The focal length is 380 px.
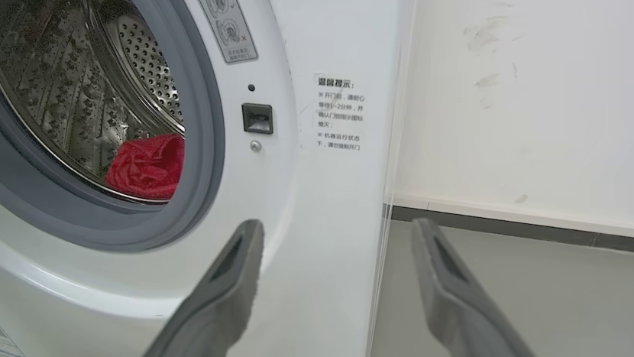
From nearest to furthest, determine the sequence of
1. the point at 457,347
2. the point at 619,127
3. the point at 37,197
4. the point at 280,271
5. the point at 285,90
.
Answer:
1. the point at 457,347
2. the point at 285,90
3. the point at 280,271
4. the point at 37,197
5. the point at 619,127

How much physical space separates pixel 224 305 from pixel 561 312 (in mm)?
829

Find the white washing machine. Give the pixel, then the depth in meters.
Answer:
(334, 30), 0.222 meters

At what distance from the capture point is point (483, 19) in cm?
70.9

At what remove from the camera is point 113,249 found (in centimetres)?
40.4

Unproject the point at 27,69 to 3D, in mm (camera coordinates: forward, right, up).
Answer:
(524, -392, 147)

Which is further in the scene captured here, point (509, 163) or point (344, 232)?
point (509, 163)

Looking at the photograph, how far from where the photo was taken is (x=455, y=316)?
7.9 centimetres

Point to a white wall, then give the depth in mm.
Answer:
(570, 76), 713 mm

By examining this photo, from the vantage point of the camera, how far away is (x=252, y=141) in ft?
0.961

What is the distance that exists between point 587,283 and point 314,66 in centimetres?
83.6

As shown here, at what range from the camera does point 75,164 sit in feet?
1.629

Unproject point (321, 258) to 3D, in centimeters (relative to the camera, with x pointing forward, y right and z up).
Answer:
(31.0, 0.3, -6.6)

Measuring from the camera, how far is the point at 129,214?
0.440 metres

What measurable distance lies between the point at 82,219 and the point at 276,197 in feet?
0.834

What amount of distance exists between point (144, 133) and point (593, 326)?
92.7cm

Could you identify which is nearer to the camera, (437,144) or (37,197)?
(37,197)

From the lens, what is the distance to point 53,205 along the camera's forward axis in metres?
0.426

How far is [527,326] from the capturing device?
669 millimetres
